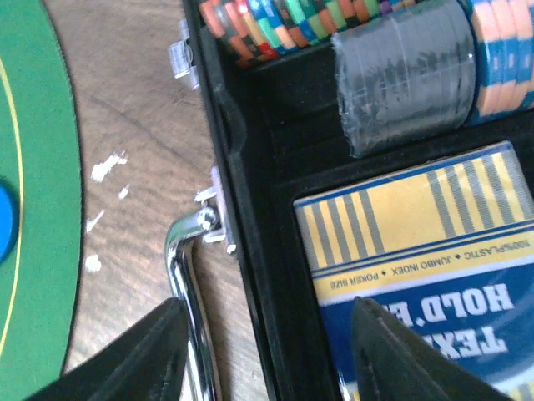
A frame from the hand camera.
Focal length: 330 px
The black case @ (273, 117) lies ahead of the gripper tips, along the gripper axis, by 5.1cm.
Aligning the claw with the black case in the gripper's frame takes 0.1cm right and 4.8cm up.
